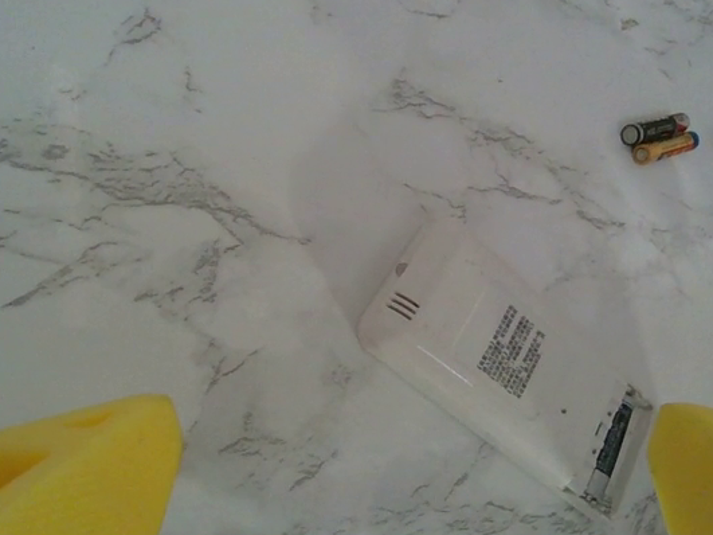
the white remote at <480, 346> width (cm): 5.2
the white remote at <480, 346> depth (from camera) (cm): 17.3
